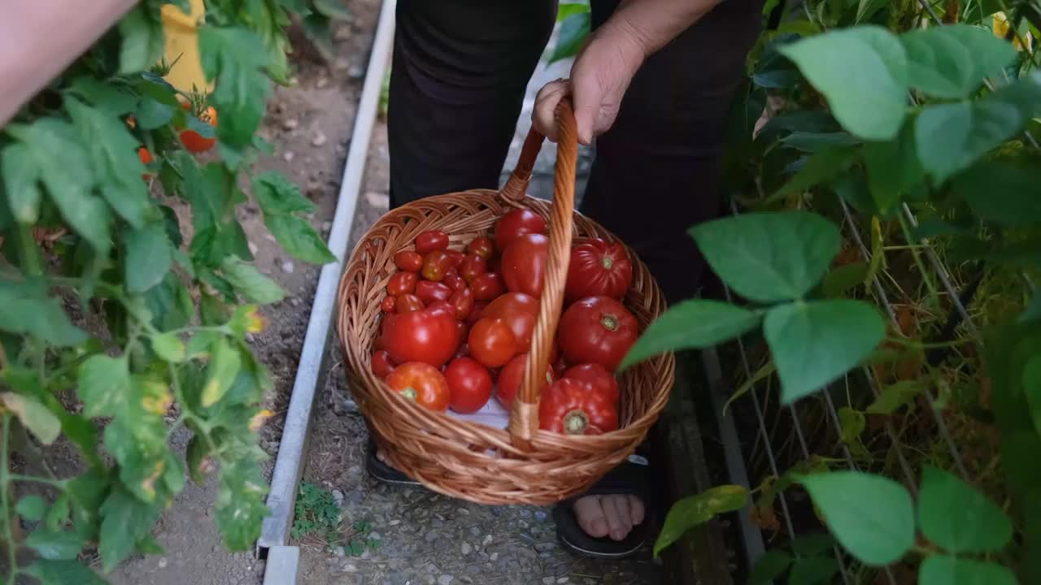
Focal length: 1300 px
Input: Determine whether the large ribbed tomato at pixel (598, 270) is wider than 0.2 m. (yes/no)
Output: No
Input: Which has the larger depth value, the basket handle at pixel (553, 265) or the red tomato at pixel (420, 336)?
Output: The red tomato
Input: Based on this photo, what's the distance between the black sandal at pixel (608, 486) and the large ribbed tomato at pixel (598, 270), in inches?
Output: 12.7 in
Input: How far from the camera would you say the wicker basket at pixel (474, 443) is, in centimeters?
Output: 129.6 cm
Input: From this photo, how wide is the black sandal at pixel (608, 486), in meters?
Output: 0.101 m
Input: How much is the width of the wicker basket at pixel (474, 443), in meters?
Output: 0.333 m
